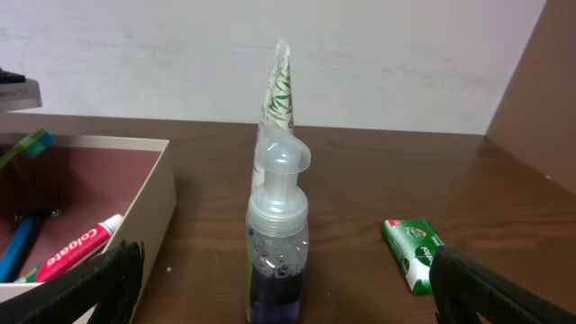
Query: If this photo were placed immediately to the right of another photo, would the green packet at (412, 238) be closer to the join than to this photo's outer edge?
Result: no
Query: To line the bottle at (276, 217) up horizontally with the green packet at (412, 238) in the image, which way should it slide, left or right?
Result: right
